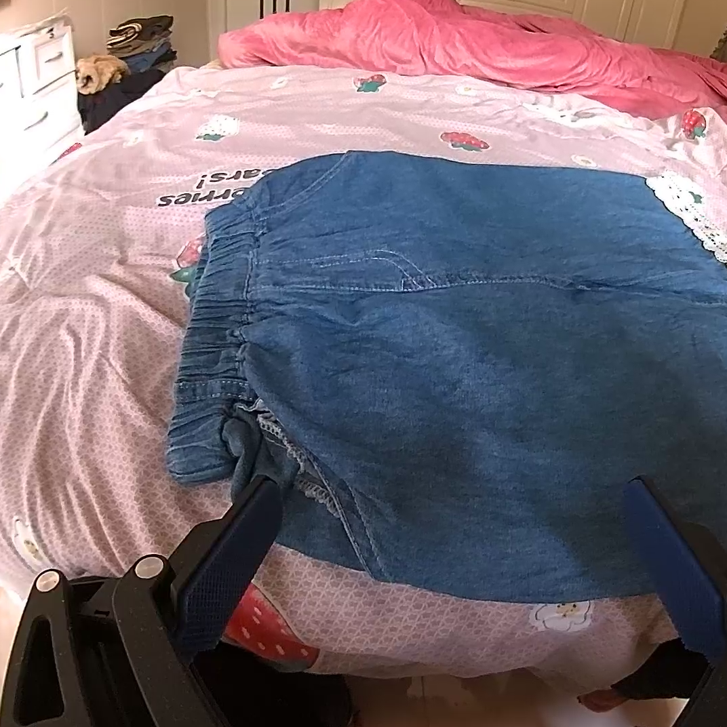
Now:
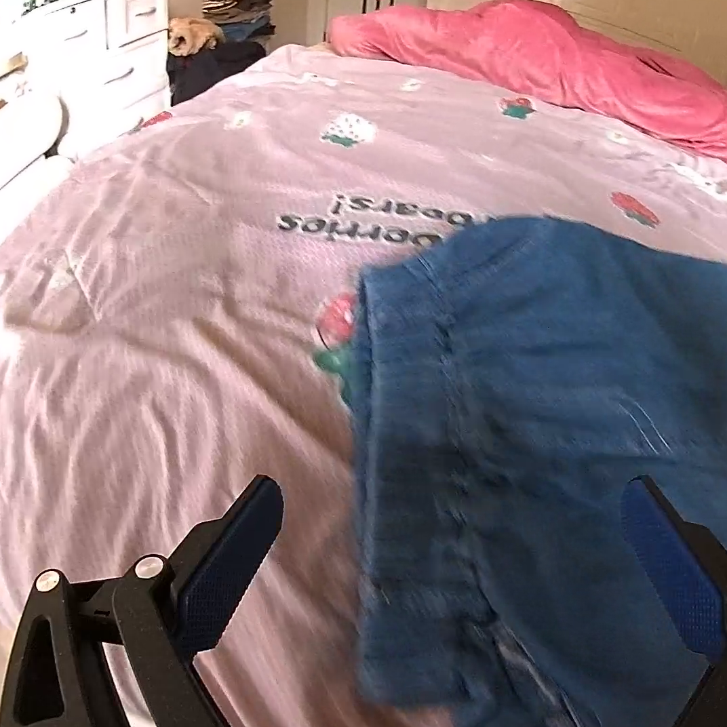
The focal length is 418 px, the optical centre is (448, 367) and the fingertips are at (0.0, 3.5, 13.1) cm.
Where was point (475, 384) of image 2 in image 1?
[269, 261]
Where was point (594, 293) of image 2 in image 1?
[385, 193]
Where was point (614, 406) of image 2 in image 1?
[381, 260]
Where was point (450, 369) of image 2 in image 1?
[253, 256]
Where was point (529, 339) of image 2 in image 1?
[316, 228]
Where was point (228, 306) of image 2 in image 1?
[121, 261]
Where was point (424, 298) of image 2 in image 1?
[245, 221]
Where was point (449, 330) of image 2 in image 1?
[260, 236]
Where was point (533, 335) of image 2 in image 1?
[320, 226]
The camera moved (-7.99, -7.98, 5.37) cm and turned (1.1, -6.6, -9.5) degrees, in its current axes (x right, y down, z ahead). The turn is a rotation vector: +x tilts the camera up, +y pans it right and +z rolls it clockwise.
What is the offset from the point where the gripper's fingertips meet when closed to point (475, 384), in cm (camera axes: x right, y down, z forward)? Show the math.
Same point in image 1: (269, 261)
Lens distortion: too large to triangulate
Depth ≈ 18.3 cm
Right of the camera = (x - centre x) * depth / focal length = (475 - 448) * 18.3 / 418 = 1.2 cm
Down from the camera = (y - centre y) * depth / focal length = (384 - 367) * 18.3 / 418 = 0.7 cm
Offset = (right, down, depth) - fingertips = (1.2, 0.7, 18.3) - (0.0, 3.5, 13.1) = (1.2, -2.8, 5.2) cm
Between the fingers? no
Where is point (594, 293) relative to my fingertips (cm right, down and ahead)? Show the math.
Same point in image 1: (385, 193)
Lens distortion: too large to triangulate
Depth ≈ 23.4 cm
Right of the camera ≈ 8.6 cm
Down from the camera ≈ -4.4 cm
Offset = (right, down, depth) - fingertips = (8.6, -4.4, 23.4) - (0.0, 3.5, 13.1) = (8.6, -7.9, 10.3) cm
Between the fingers? no
